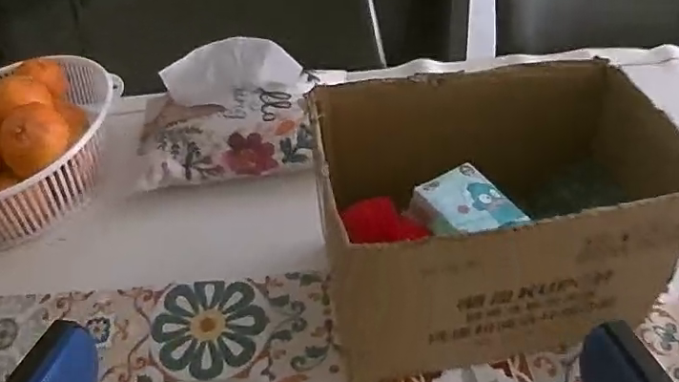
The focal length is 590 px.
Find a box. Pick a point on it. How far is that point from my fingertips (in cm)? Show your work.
Where the fingertips would meet: at (337, 312), depth ≈ 13.1 cm
Box: at (448, 301), depth ≈ 32.5 cm
Forward = object depth - fingertip depth = 32.5 - 13.1 = 19.4 cm
Right of the fingertips ≈ 6.3 cm
Down from the fingertips ≈ 4.6 cm
Total distance = √(forward² + right² + down²) = √(19.4² + 6.3² + 4.6²) = 20.9 cm
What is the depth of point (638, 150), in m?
0.388
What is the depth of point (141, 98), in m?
0.682
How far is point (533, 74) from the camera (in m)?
0.407
